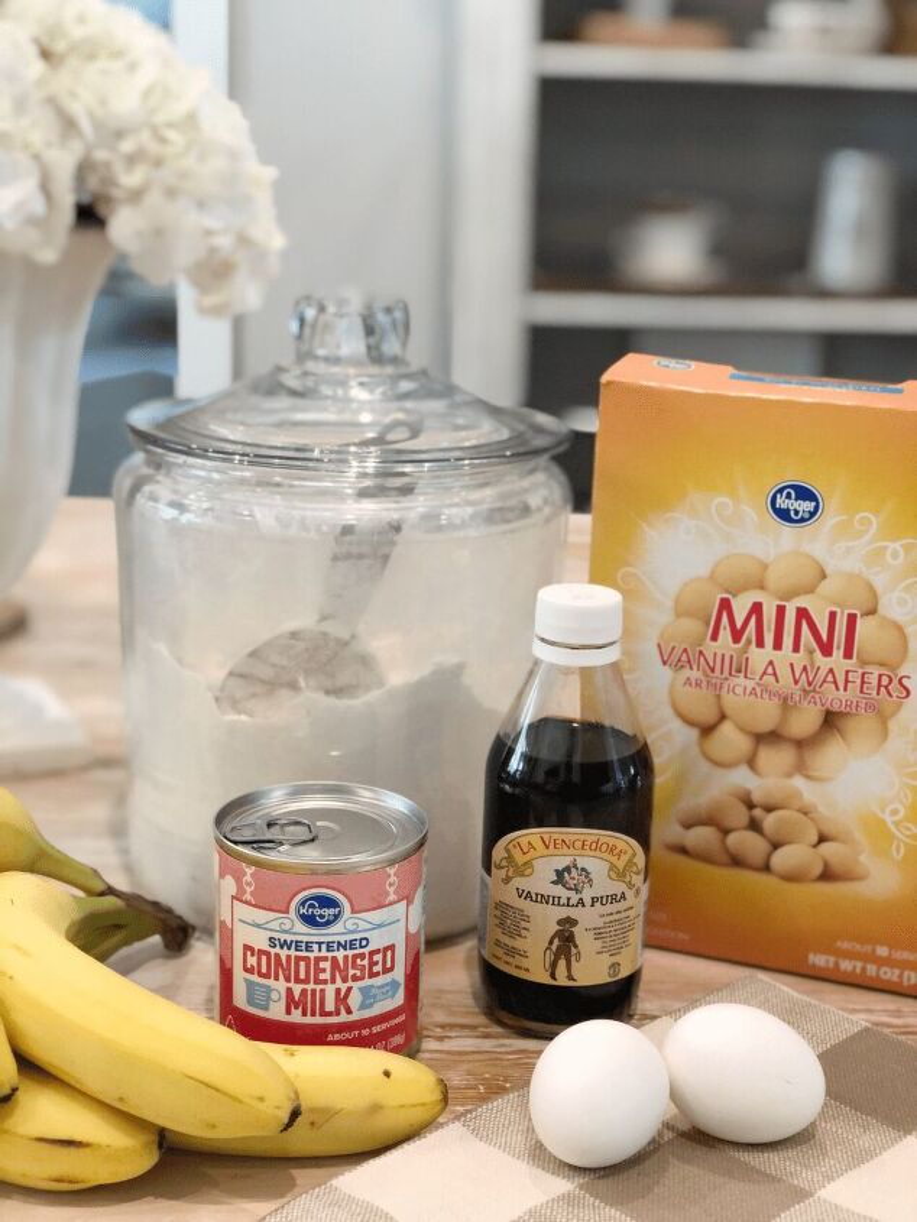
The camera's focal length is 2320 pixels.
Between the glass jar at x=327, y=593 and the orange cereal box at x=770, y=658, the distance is 17.2 cm.
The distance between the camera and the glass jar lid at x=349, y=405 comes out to 93.9 cm.
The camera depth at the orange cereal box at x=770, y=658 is 89.1 cm.
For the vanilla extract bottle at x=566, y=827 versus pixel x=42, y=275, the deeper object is pixel x=42, y=275.
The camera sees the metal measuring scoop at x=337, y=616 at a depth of 89.5 cm.
